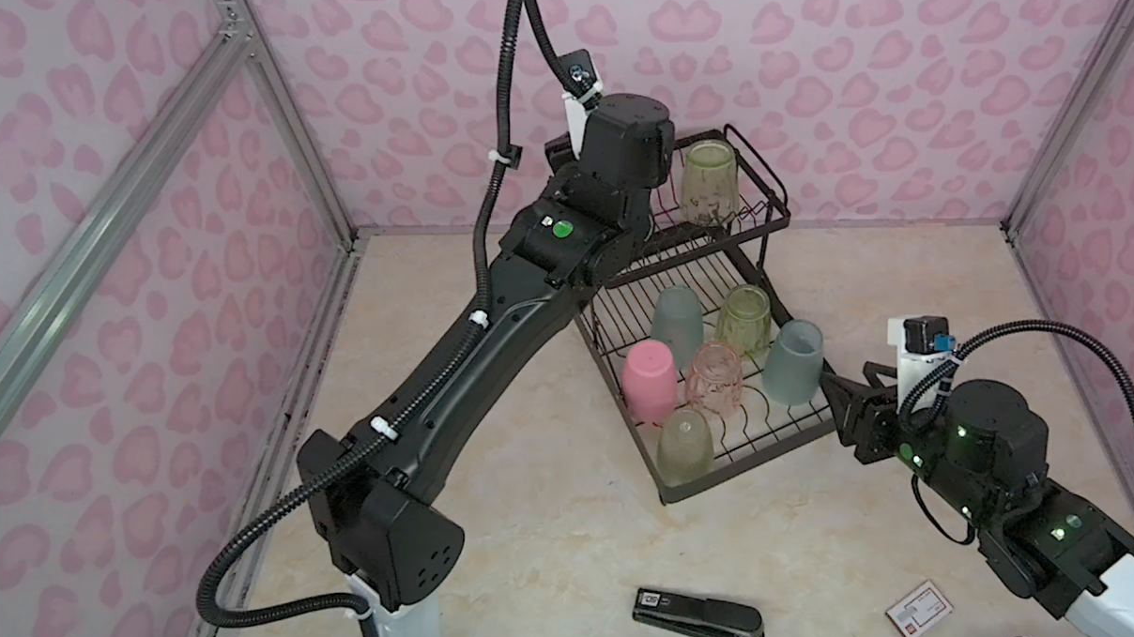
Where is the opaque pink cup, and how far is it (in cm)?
(648, 369), 89.5 cm
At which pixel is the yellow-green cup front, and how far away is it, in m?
(685, 437), 0.853 m
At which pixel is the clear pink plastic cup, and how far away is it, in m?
(712, 372), 0.970 m
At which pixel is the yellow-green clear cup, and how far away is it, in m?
(742, 319), 0.968 m
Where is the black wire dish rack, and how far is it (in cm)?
(716, 371), 96.7 cm
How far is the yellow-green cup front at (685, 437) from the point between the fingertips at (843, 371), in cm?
21.3
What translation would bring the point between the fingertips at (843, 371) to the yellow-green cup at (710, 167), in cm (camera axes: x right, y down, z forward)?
-12.7, -24.6, 16.1
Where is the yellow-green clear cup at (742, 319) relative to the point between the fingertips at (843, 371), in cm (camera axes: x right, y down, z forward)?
-7.8, -4.6, 21.7
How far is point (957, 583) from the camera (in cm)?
84.8
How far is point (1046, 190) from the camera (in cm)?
118.2
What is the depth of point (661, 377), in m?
0.897
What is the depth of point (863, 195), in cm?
122.1
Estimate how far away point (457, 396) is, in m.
0.479
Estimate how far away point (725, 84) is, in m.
1.056
